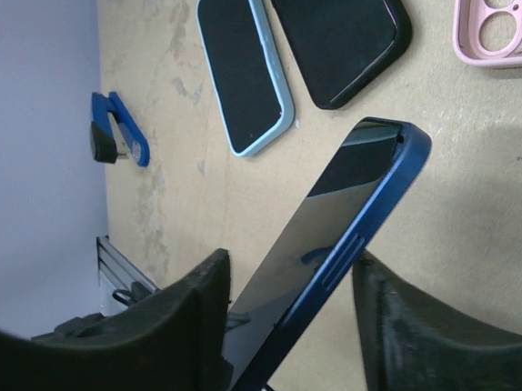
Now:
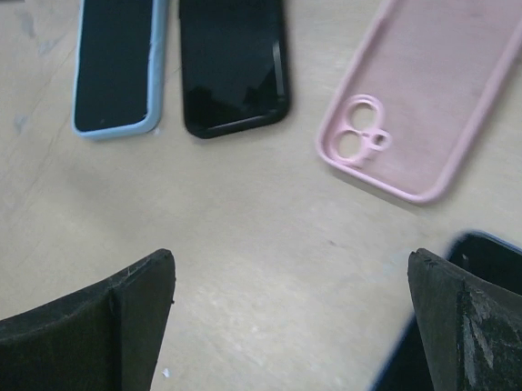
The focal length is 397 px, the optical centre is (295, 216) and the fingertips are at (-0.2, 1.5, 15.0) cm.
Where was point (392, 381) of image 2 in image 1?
out of view
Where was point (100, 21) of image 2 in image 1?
[219, 51]
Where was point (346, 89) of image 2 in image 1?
out of view
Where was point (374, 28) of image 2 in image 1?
out of view
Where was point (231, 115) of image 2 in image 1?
[354, 70]
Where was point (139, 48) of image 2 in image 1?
[254, 55]
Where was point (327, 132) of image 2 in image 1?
[466, 30]
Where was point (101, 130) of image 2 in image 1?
[253, 143]
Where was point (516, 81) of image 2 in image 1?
out of view
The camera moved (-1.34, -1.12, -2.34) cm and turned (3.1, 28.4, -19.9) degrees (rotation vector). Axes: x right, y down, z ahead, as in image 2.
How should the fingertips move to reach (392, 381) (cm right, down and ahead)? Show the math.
Match in image 1: out of view, so can't triangulate
Estimated depth: about 19.8 cm
Right of the camera = (x - centre x) * depth / focal length = (392 - 295) * 19.8 / 397 = 4.8 cm
Down from the camera = (y - centre y) * depth / focal length = (381 - 216) * 19.8 / 397 = 8.2 cm
From the fingertips = (right, down, depth) - fingertips = (4.8, 8.2, 19.8) - (-0.2, 1.5, 15.0) = (5.0, 6.7, 4.8) cm
Between the fingers? no
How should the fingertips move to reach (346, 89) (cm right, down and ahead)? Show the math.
Match in image 1: out of view, so can't triangulate
Estimated depth: about 22.5 cm
Right of the camera = (x - centre x) * depth / focal length = (346 - 295) * 22.5 / 397 = 2.9 cm
Down from the camera = (y - centre y) * depth / focal length = (89 - 216) * 22.5 / 397 = -7.2 cm
From the fingertips = (right, down, depth) - fingertips = (2.9, -7.2, 22.5) - (-0.2, 1.5, 15.0) = (3.1, -8.7, 7.5) cm
Between the fingers? no
